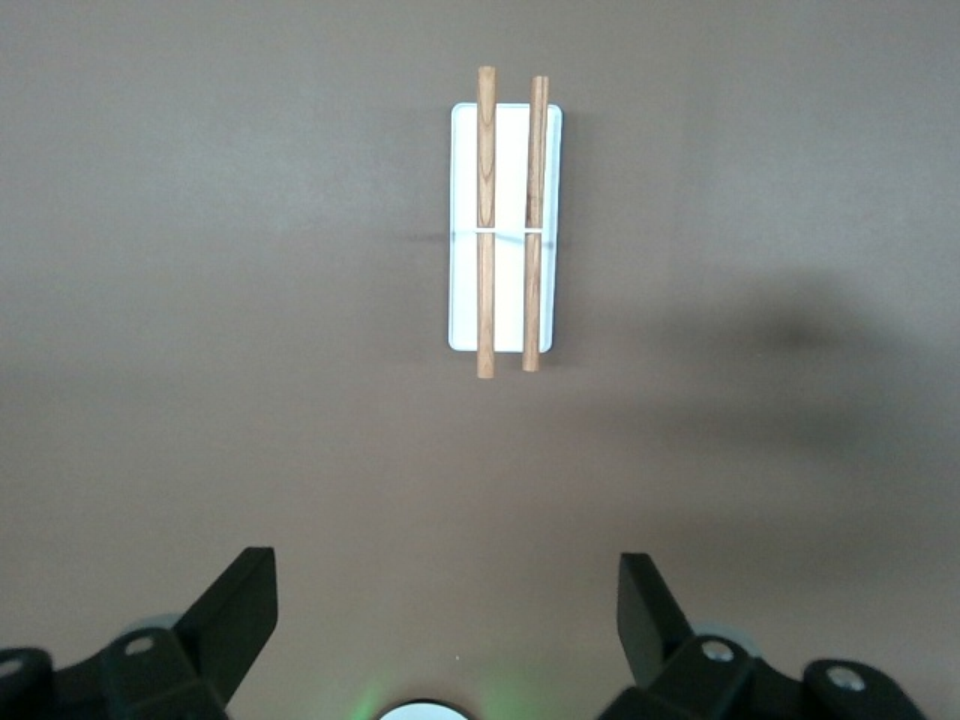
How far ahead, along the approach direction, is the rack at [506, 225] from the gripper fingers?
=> About 39.9 centimeters
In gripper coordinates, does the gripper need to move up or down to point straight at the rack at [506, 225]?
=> Up
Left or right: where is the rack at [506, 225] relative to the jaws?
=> Right
